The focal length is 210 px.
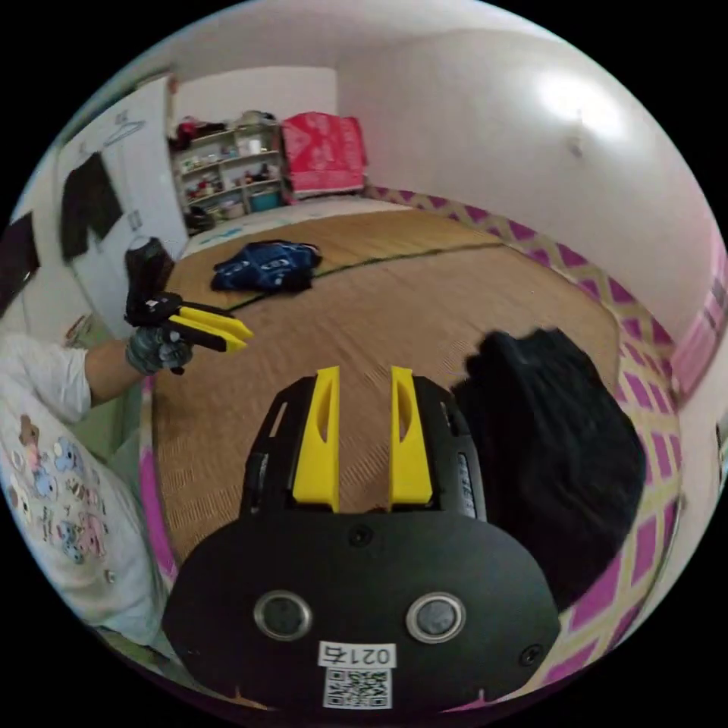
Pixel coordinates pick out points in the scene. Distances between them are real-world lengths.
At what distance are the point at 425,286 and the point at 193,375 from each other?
677 millimetres

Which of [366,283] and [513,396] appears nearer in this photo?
[513,396]

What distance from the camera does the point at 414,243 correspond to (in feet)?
2.96

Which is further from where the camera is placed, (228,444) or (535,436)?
(228,444)

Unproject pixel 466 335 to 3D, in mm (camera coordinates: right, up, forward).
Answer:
(242, 85, 482)

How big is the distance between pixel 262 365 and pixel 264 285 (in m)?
0.29

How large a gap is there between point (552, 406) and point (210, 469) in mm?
530

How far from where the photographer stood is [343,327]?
1.584 ft

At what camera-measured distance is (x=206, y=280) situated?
26.57 inches

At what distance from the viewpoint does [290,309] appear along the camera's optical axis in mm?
525

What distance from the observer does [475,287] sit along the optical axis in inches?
25.82

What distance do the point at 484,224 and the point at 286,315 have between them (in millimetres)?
1748

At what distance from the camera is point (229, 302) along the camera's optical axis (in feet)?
1.81

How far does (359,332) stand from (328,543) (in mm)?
448

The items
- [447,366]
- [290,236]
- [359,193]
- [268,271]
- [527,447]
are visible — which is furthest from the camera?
[359,193]

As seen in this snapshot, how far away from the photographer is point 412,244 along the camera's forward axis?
89.4 centimetres

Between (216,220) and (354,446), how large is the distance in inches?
111.18

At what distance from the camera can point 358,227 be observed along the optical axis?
1075 millimetres

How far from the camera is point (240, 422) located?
32.3cm

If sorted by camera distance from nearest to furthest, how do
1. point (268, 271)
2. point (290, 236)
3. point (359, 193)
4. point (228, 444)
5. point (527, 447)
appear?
point (527, 447) < point (228, 444) < point (268, 271) < point (290, 236) < point (359, 193)

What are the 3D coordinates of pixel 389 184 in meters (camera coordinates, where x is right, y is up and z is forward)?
(0.251, 2.031, 1.816)

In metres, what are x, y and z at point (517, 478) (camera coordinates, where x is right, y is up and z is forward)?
(0.185, -0.131, 0.205)

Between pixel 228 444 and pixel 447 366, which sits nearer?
pixel 228 444
